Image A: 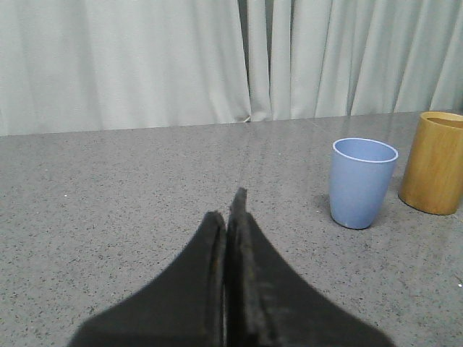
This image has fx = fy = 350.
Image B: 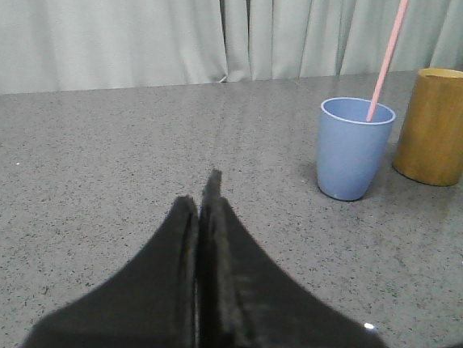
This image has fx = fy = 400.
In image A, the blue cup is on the right.
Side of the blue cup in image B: right.
